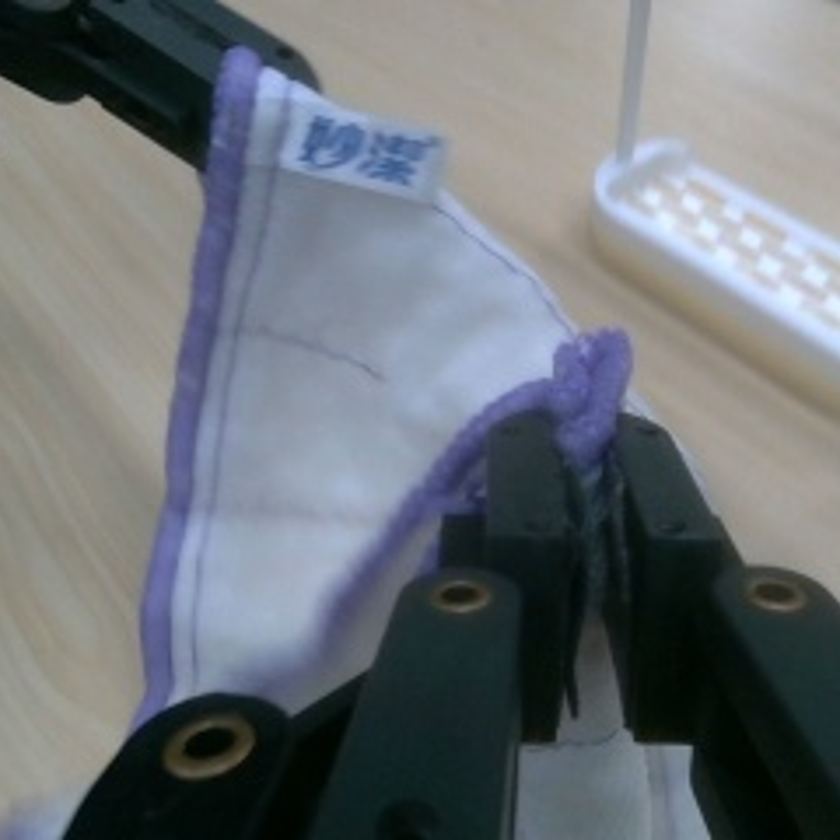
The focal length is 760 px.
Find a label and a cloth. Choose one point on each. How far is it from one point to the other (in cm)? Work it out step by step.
Label: at (369, 152), depth ~ 13.6 cm
Cloth: at (379, 334), depth ~ 14.2 cm
Gap across the image ~ 3.2 cm
Depth gap = 14.2 - 13.6 = 0.6 cm
Distance = sqrt(gap across the image**2 + depth gap**2) = sqrt(3.2**2 + 0.6**2) = 3.3 cm
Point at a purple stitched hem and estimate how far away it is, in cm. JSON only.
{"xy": [239, 61], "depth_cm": 13.0}
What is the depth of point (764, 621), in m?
0.065
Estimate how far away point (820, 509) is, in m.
0.254
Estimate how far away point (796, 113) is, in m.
0.402
